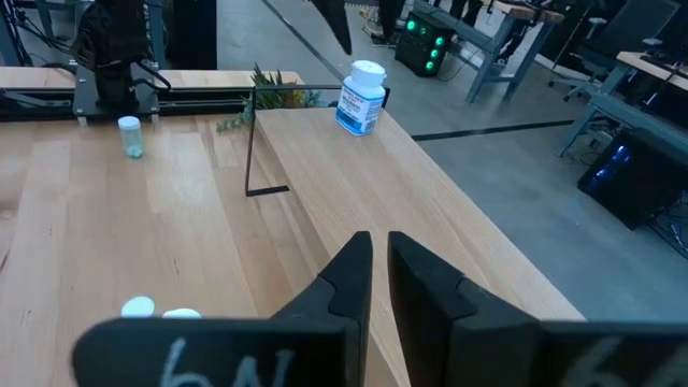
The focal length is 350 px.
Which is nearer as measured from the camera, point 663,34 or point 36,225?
point 36,225

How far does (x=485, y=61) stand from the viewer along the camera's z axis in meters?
3.173

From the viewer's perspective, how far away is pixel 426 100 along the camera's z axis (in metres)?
3.157

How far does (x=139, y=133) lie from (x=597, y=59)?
4544 mm

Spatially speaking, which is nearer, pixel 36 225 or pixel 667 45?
pixel 36 225

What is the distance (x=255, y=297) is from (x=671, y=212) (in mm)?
3233

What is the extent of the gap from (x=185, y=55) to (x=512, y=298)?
3.058 metres

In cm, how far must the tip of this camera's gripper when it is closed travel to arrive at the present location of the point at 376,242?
21.3

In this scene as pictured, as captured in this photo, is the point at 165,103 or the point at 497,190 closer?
the point at 165,103

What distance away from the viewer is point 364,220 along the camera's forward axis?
1.108ft

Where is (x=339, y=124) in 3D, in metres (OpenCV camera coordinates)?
(-0.005, -0.089, 0.468)

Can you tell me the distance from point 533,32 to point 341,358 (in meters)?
4.778

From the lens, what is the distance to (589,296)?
1778mm

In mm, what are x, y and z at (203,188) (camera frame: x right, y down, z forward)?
(-213, -3, 530)

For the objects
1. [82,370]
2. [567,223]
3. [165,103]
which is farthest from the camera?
[567,223]

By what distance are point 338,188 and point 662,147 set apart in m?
2.835

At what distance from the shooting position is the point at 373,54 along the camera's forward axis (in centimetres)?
373.7

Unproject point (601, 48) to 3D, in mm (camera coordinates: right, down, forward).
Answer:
(2607, -1425, 3457)

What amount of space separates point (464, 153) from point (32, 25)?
131.08 inches

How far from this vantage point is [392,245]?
0.323ft

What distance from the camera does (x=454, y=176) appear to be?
231.8cm

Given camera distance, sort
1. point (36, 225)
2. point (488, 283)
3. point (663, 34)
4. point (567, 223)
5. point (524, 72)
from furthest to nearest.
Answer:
point (524, 72) → point (663, 34) → point (567, 223) → point (36, 225) → point (488, 283)

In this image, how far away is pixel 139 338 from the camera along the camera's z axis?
0.034m

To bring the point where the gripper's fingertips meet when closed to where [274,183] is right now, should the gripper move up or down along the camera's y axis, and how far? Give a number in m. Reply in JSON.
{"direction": "up", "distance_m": 0.030}

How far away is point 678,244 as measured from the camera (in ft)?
7.537

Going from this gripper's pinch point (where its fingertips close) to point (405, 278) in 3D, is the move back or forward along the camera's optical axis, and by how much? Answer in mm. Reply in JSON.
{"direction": "back", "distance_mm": 23}

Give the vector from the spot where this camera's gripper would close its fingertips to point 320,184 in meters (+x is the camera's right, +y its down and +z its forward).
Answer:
(-0.034, -0.025, 0.256)
